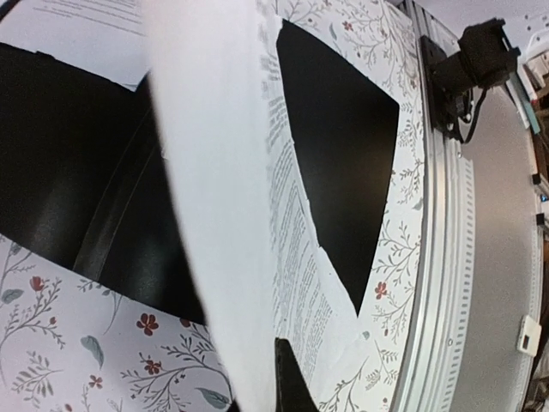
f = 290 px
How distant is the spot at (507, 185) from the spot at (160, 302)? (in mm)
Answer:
Somewhere around 631 mm.
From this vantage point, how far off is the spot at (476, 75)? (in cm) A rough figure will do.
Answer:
Roughly 32 cm.
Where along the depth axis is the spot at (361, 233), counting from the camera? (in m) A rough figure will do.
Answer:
Close to 0.28 m.
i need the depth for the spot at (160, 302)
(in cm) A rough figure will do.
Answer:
Close to 20 cm.
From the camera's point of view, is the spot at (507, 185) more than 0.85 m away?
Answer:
No
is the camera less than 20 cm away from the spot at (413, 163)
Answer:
No
